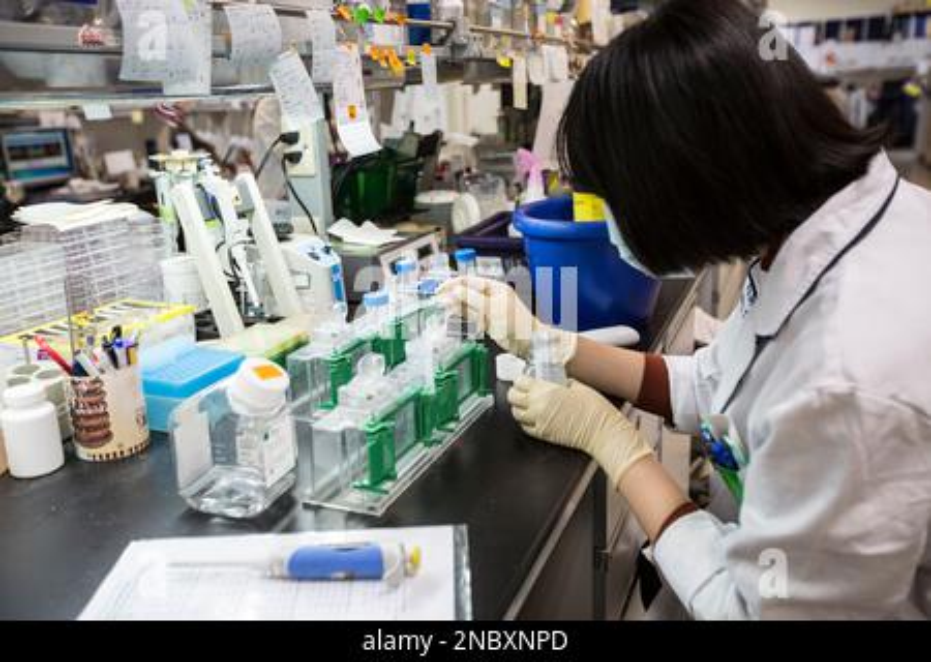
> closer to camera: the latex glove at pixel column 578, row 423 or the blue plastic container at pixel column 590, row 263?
the latex glove
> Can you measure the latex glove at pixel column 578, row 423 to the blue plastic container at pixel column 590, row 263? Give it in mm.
389 millimeters
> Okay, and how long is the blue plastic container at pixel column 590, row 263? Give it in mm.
247 millimeters
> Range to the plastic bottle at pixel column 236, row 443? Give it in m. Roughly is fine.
1.30 meters
